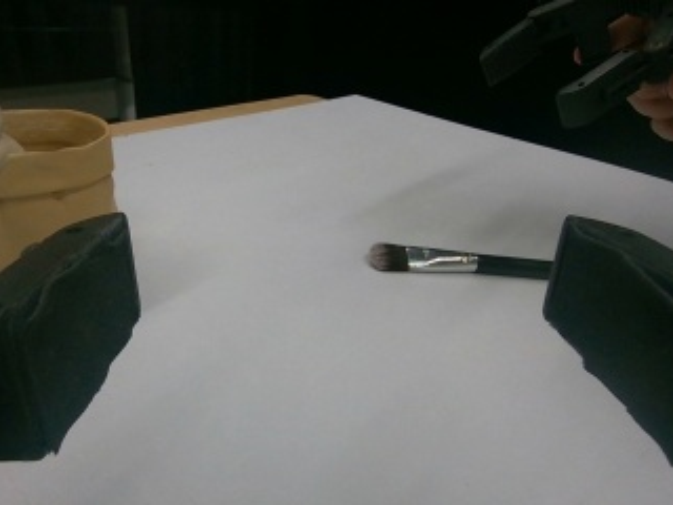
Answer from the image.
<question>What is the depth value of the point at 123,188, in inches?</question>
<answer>approx. 13.3 in</answer>
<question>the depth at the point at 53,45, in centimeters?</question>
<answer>approx. 153.0 cm</answer>
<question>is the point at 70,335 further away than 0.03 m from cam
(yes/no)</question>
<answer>yes</answer>
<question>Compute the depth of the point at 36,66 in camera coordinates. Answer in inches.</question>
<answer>approx. 60.4 in</answer>
